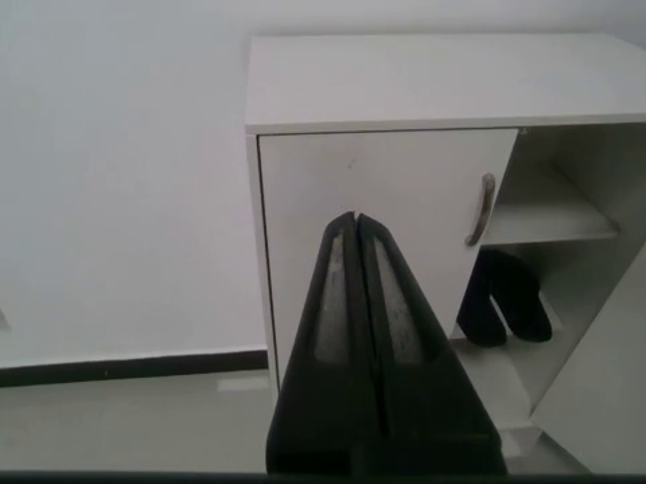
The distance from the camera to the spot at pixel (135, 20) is 541 mm.
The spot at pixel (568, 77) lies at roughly 459 mm from the camera.
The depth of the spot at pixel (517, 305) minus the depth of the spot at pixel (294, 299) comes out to 245 mm.
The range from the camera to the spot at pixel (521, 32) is 603 mm.
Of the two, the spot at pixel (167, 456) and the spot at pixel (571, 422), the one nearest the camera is the spot at pixel (571, 422).
